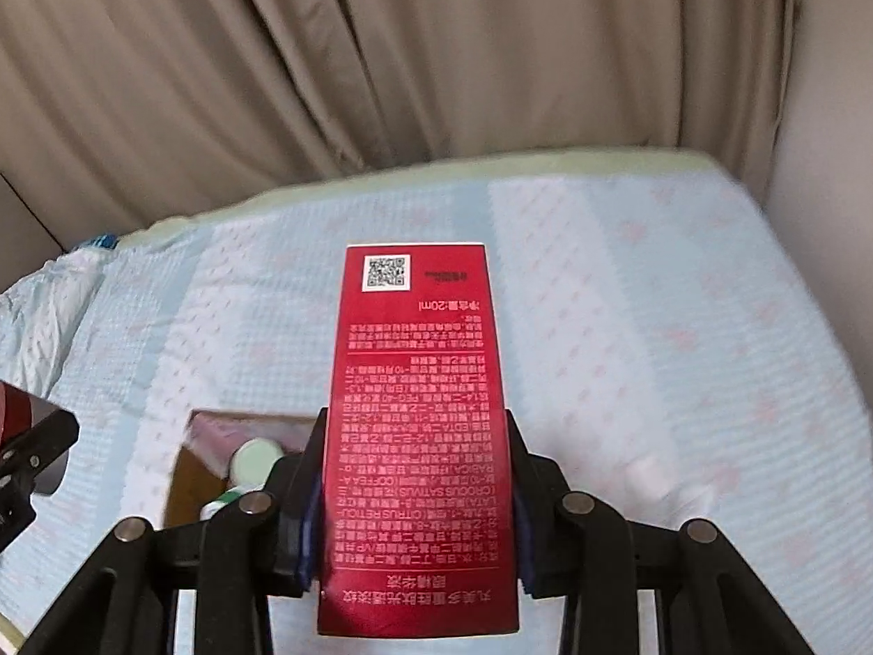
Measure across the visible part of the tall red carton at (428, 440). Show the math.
Real size: about 4.0 cm
Endpoints: (326, 443), (507, 439)
Size in the image = sqrt((507 - 326)^2 + (443 - 439)^2) = 181 px
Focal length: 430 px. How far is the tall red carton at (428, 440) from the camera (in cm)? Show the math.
Distance from the camera = focal length * real size / size in the image = 430 * 4.0 / 181 = 9.5 cm
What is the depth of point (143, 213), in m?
1.010
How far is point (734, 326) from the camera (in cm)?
45.3
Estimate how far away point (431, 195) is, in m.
0.740
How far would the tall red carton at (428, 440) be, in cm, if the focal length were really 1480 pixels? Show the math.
Distance from the camera = focal length * real size / size in the image = 1480 * 4.0 / 181 = 32.7 cm
